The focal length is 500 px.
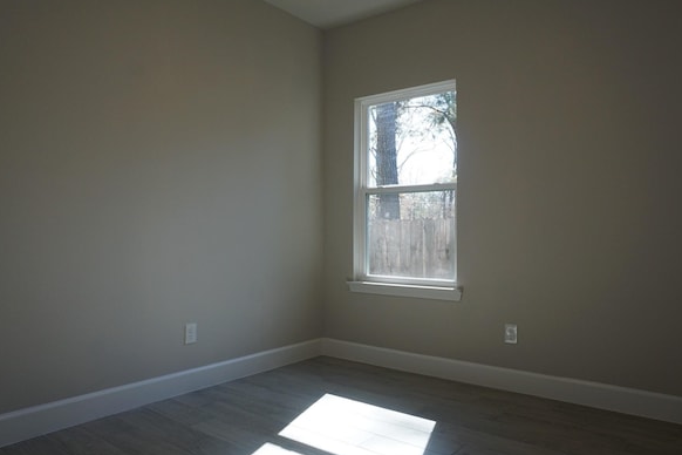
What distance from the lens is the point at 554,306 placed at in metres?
3.32

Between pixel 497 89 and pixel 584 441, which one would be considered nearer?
pixel 584 441

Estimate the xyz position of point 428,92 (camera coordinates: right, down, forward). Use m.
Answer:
(0.69, -1.07, 3.97)

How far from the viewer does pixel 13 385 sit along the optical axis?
249cm

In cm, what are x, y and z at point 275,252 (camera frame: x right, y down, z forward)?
(-52, 20, 403)

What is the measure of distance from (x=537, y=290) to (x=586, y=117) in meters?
1.16

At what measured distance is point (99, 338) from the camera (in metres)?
2.84

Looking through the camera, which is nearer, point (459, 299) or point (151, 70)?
point (151, 70)

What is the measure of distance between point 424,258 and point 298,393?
4.64 ft

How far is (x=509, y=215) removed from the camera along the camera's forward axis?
3.51 m

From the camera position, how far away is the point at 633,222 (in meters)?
3.06

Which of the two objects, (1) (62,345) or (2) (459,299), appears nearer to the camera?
(1) (62,345)

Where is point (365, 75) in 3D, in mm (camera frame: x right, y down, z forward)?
(203, -1289, 4262)

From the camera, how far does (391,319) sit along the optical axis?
405 centimetres

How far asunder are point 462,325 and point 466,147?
1.30m

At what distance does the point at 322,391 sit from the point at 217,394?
0.69 m

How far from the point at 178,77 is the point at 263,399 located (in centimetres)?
215

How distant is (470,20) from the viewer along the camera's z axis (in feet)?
12.1

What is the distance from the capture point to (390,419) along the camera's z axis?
2.88m

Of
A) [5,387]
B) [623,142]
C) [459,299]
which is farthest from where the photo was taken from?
[459,299]

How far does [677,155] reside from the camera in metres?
2.93

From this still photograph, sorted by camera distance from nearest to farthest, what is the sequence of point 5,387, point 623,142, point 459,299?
point 5,387 < point 623,142 < point 459,299

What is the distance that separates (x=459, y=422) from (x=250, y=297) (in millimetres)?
1746
